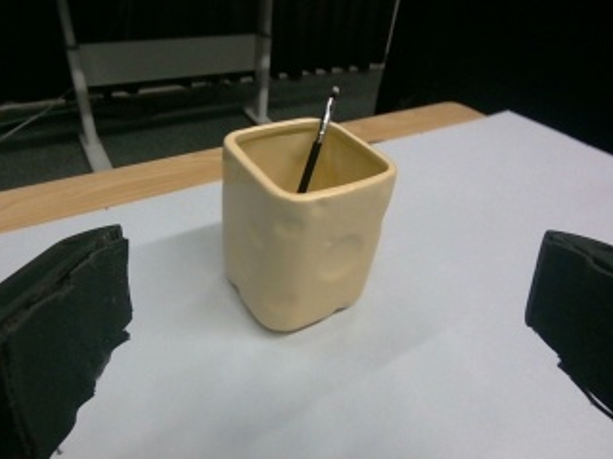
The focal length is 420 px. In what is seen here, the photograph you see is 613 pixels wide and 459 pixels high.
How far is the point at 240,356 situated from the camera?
0.257m

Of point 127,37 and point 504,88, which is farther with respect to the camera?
point 127,37

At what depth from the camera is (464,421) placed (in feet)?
0.799

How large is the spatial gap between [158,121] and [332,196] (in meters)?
1.850

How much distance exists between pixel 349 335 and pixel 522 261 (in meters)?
0.185

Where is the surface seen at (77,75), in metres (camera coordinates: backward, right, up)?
(-1.411, -0.800, 0.539)

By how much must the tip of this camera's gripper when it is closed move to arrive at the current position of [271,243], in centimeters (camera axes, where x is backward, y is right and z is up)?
(-11.1, -2.4, 0.0)

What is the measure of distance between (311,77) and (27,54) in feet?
4.816

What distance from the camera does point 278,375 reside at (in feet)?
0.821

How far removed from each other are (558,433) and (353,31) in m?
2.605

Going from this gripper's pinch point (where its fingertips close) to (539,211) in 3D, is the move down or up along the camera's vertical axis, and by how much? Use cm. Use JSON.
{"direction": "up", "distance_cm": 2.6}

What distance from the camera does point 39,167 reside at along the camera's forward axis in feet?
4.897

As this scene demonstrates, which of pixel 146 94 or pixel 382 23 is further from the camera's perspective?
pixel 382 23

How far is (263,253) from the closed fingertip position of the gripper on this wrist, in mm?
123

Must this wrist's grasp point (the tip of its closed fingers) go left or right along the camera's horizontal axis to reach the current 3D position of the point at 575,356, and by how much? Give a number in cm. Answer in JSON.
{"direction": "right", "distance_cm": 4.6}

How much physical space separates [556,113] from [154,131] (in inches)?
58.82

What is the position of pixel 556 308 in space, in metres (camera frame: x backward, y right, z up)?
(-0.085, 0.050, -0.016)

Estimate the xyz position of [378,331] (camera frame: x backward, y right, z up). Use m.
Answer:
(-0.286, 0.049, -0.070)

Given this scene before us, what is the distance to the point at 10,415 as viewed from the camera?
0.182 ft

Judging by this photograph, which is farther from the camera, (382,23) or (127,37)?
(382,23)

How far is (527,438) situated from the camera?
24.1cm

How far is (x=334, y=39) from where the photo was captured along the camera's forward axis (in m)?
2.446

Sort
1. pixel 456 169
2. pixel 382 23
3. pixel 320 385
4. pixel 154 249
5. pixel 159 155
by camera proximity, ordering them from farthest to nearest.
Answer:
pixel 382 23
pixel 159 155
pixel 456 169
pixel 154 249
pixel 320 385

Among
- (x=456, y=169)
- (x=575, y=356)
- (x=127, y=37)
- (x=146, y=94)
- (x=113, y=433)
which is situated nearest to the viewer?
(x=575, y=356)

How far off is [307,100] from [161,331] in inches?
83.55

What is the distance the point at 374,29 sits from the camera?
2.567 m

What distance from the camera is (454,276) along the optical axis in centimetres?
34.2
